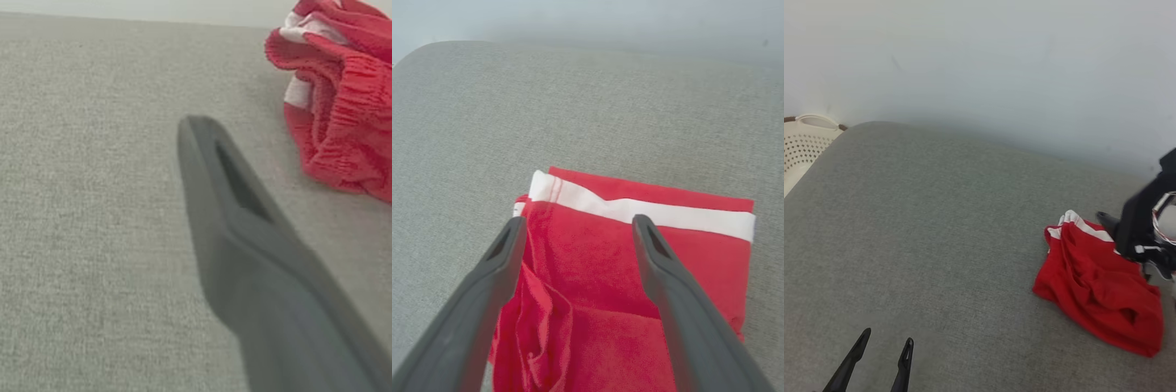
Checking: how far is the surface at (105, 238) from my camera right now?
Options: 4.3 inches | 18.4 inches | 11.4 inches | 7.0 inches

11.4 inches

How much greater is the camera distance to the surface at (303, 204) than to the surface at (88, 337)?
Options: 3.0 inches | 1.9 inches

3.0 inches

Guess how far the surface at (17, 48) is from the lens.
Options: 16.8 inches | 31.0 inches

16.8 inches

The surface at (377, 239) is how far from the camera?
Options: 2.7 inches | 1.2 inches | 12.6 inches | 5.8 inches

12.6 inches

Give me the range from the camera to the surface at (70, 55).
Options: 4.1 inches | 33.7 inches | 8.3 inches | 16.7 inches

16.7 inches

